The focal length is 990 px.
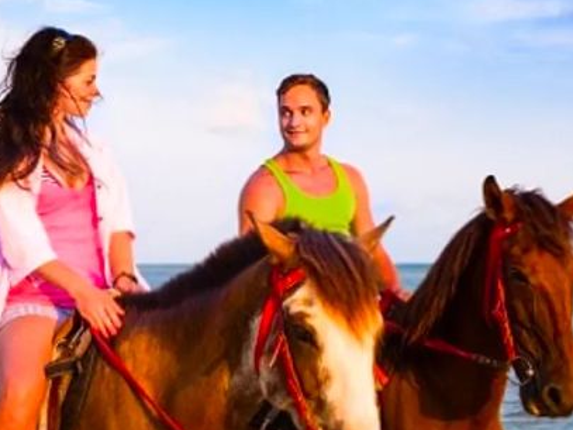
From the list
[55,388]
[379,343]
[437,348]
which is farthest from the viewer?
[437,348]

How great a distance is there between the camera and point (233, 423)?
3.28m

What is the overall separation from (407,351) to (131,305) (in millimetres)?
1531

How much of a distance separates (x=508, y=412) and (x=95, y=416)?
12.5 meters

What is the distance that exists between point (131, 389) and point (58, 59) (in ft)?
4.34

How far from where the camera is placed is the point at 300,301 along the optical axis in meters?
2.84

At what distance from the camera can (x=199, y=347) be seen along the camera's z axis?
10.9ft

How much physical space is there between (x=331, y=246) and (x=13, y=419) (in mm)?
1339

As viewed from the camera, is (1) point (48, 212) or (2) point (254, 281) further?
(1) point (48, 212)

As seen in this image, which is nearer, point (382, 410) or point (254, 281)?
point (254, 281)

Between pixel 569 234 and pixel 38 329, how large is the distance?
2242 mm

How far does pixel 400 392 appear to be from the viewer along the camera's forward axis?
4582mm

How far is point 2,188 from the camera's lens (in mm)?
3598

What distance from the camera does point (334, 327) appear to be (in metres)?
2.77

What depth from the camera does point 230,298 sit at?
3.25 m

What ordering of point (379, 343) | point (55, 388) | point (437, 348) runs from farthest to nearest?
point (437, 348) > point (55, 388) > point (379, 343)

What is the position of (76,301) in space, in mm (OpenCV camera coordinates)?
(-747, 306, 3547)

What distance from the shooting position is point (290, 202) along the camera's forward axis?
4656 mm

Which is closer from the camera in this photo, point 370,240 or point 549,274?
point 370,240

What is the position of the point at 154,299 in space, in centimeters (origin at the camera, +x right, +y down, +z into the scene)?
(-48, 31, 361)

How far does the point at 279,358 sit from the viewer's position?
2900 millimetres

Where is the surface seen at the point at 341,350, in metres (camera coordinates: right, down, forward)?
(0.15, 0.37, 2.74)

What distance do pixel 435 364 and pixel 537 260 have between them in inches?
29.3
